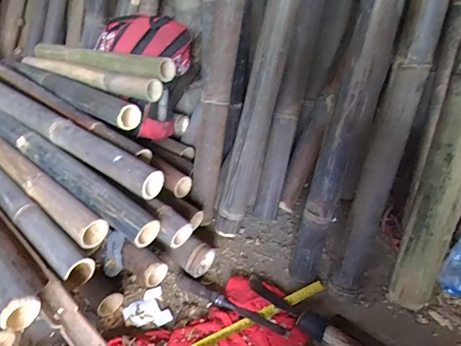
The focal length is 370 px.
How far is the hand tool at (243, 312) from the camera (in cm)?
71.7
